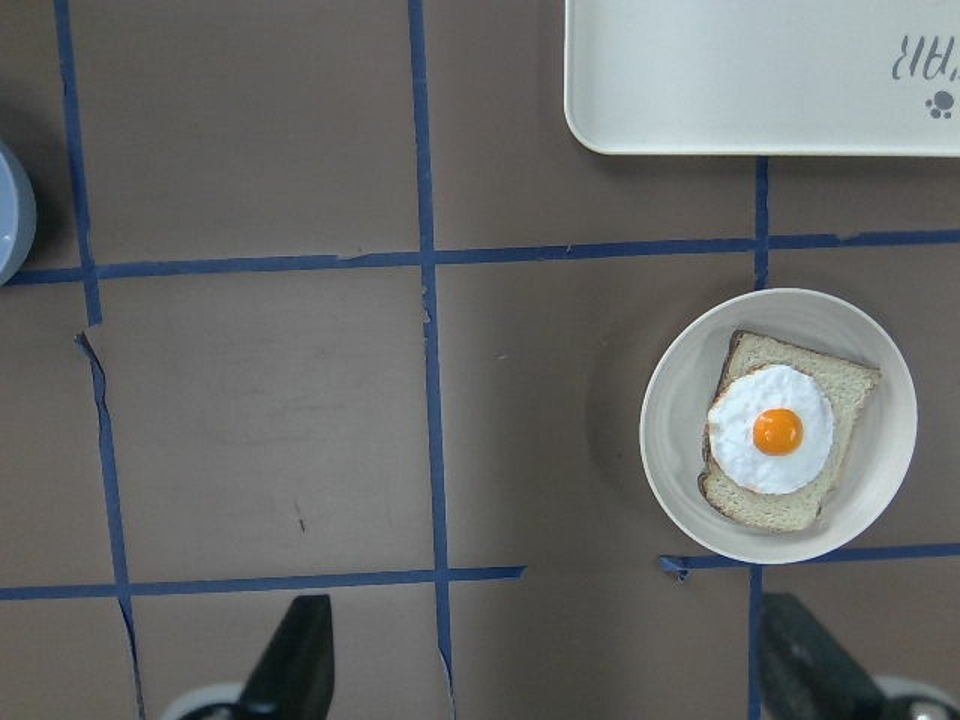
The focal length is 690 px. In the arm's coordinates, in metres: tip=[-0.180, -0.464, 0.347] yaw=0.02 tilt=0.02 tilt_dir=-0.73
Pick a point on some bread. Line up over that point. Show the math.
Bread: at (845, 381)
Going straight down, the gripper lands at: (493, 382)
Error right in the image ≈ 0.250 m
Error up in the image ≈ 0.002 m
Image right, in the arm's axes = (cos(yaw), sin(yaw)) = (cos(0.02), sin(0.02)) = (1.000, 0.020)
Image up, in the arm's axes = (-sin(yaw), cos(yaw)) = (-0.020, 1.000)
Move = error right · image right + error up · image up = 0.250 · (1.000, 0.020) + 0.002 · (-0.020, 1.000) = (0.250, 0.007) m
Goal = tip + move = (-0.180, -0.464) + (0.250, 0.007) = (0.070, -0.457) m
Length of the move = √(0.250² + 0.007²) = 0.250 m
Lined up already (within 0.02 m)? 0.250 ≥ 0.02, so no
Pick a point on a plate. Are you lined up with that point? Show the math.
Plate: at (807, 318)
Going straight down, the gripper lands at: (493, 382)
Error right in the image ≈ 0.224 m
Error up in the image ≈ 0.047 m
Image right, in the arm's axes = (cos(yaw), sin(yaw)) = (cos(0.02), sin(0.02)) = (1.000, 0.020)
Image up, in the arm's axes = (-sin(yaw), cos(yaw)) = (-0.020, 1.000)
Move = error right · image right + error up · image up = 0.224 · (1.000, 0.020) + 0.047 · (-0.020, 1.000) = (0.223, 0.051) m
Goal = tip + move = (-0.180, -0.464) + (0.223, 0.051) = (0.043, -0.413) m
Length of the move = √(0.223² + 0.051²) = 0.229 m
Lined up (within 0.02 m)? 0.229 ≥ 0.02, so no
